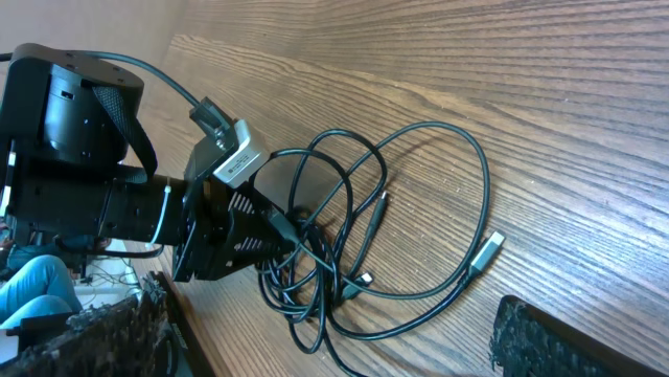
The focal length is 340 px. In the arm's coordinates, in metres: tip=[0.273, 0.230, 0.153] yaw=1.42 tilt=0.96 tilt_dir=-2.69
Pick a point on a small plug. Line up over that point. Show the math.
Small plug: at (363, 281)
Where the gripper would land: (492, 303)
Error right in the image: about -0.100 m
Error up in the image: about 0.016 m
Image right, in the arm's axes = (cos(yaw), sin(yaw)) = (cos(1.42), sin(1.42)) = (0.150, 0.989)
Image up, in the arm's axes = (-sin(yaw), cos(yaw)) = (-0.989, 0.150)
Move = error right * image right + error up * image up = -0.100 * (0.150, 0.989) + 0.016 * (-0.989, 0.150) = (-0.031, -0.097) m
Goal = tip + move = (0.273, 0.230) + (-0.031, -0.097) = (0.242, 0.133) m
Length of the move = sqrt((-0.031)^2 + (-0.097)^2) = 0.102 m
Lined up already (within 0.02 m)? 0.102 >= 0.02, so no
